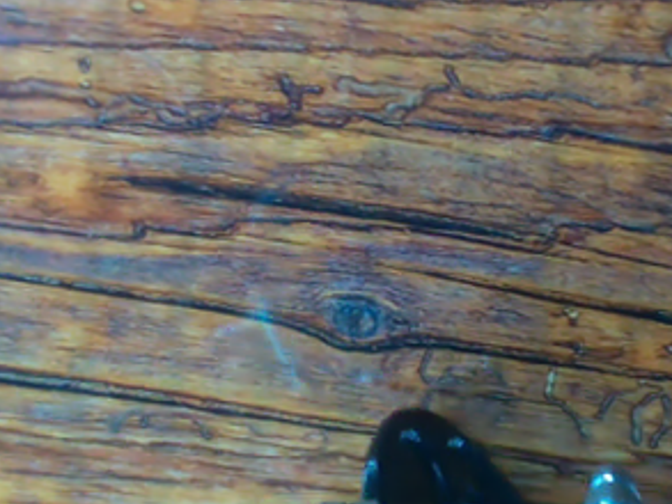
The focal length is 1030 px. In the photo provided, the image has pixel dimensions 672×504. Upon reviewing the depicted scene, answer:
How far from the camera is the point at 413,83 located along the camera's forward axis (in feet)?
1.456

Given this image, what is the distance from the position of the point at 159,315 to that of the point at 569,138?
0.194 meters

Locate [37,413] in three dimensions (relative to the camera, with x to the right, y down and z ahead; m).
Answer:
(-0.127, 0.069, 0.449)

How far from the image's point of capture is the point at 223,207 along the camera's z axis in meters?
0.444

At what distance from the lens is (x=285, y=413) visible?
0.454 meters

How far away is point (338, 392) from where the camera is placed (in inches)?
17.89

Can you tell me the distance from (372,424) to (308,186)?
0.356ft

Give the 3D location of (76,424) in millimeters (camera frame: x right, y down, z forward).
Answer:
(-111, 74, 451)

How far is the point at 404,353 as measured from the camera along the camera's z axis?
454 mm

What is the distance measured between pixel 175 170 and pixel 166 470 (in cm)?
13.0

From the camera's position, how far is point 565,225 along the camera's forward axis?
0.452m

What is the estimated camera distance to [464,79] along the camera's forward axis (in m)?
0.445

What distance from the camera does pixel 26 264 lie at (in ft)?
1.453

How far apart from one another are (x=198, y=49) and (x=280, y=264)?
0.321 ft

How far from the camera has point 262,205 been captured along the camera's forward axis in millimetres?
445

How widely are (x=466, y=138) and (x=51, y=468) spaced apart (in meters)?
0.228

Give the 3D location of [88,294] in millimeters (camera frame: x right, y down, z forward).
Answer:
(-105, 18, 445)

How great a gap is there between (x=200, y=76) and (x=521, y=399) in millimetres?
199
